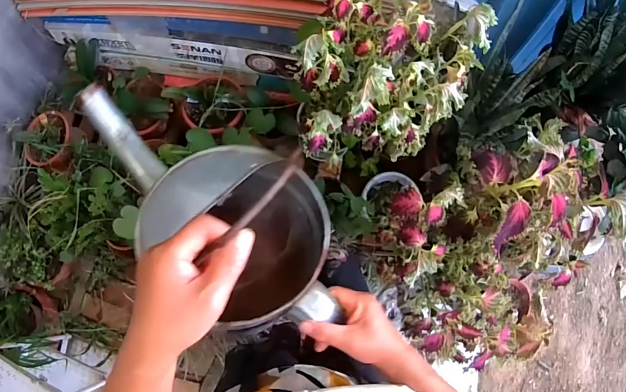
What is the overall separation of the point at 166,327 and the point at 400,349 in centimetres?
26.8

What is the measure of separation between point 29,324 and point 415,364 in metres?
1.376

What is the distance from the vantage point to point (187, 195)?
1.369 feet

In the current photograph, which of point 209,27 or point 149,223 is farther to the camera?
point 209,27

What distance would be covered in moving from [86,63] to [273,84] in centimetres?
67.6

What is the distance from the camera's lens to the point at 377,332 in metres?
0.403

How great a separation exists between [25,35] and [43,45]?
0.365 ft

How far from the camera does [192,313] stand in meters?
0.253

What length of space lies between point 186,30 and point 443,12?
3.338 feet

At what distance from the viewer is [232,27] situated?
1.079m

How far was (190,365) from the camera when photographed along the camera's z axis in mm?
1113

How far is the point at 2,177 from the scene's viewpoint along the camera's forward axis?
1078 millimetres

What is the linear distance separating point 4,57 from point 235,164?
117.6 centimetres

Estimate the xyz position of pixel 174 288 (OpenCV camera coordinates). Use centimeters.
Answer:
(-9.4, 6.6, 24.9)

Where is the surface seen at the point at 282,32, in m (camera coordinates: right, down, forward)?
(-0.082, -0.502, 1.110)

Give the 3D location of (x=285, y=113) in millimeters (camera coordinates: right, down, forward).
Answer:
(-88, -274, 1255)

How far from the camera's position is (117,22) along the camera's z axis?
3.412 ft

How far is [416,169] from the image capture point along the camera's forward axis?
4.890 feet

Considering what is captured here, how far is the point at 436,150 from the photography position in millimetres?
1366
